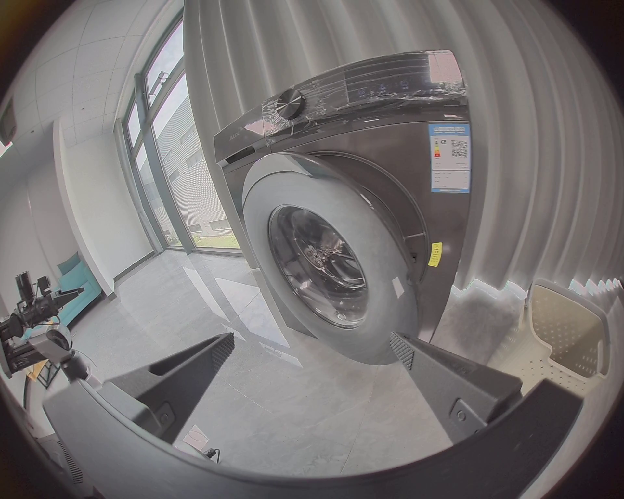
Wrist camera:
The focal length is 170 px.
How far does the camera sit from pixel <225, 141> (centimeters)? 37.2
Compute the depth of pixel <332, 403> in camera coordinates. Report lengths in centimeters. 44.7
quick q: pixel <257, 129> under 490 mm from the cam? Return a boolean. True
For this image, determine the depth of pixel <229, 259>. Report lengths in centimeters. 166.3
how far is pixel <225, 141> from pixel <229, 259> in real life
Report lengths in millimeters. 1493
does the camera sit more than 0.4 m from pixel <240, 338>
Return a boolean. True
